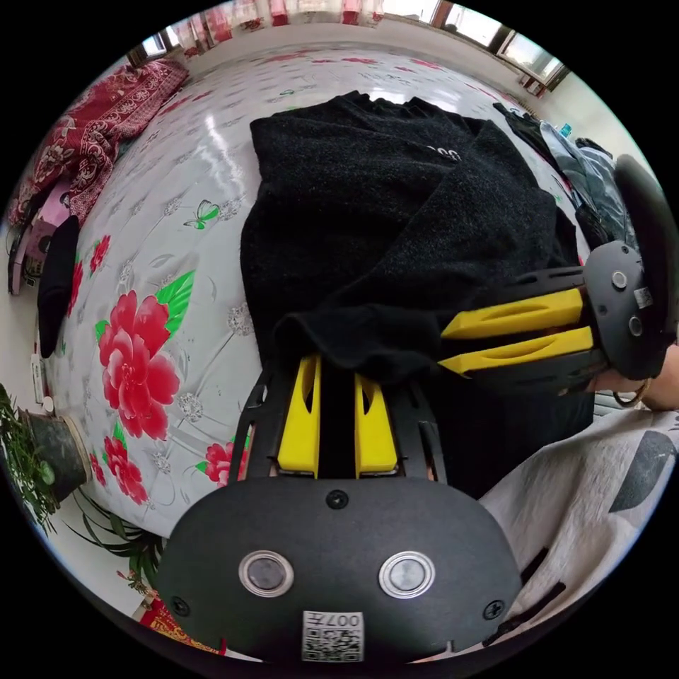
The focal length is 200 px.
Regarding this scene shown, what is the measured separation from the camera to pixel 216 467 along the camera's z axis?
0.15 metres

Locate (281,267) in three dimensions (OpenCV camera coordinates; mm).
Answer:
(-44, -58, 138)

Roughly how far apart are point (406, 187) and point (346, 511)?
223 mm

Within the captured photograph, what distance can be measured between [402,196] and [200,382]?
9.88 inches

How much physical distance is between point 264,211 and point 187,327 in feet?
0.42

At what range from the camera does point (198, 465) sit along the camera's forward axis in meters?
0.15

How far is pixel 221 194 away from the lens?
0.539ft

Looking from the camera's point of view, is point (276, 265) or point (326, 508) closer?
point (326, 508)

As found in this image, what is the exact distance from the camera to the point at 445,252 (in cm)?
14.4

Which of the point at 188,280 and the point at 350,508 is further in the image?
the point at 188,280

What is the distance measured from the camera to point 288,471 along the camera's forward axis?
0.06m

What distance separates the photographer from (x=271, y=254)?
0.14 m

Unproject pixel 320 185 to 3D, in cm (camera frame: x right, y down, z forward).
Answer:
(-1.7, -13.3, 13.5)

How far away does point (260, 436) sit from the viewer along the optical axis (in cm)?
6.8

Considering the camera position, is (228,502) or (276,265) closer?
(228,502)

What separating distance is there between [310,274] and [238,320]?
7.7cm

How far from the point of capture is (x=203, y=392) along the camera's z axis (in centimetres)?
15.5

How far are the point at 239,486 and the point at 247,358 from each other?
127mm

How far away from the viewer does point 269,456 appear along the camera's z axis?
6.2 cm

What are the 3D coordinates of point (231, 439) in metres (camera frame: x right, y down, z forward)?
(-0.102, 0.088, 0.155)

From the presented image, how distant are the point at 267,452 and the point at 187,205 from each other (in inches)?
11.13
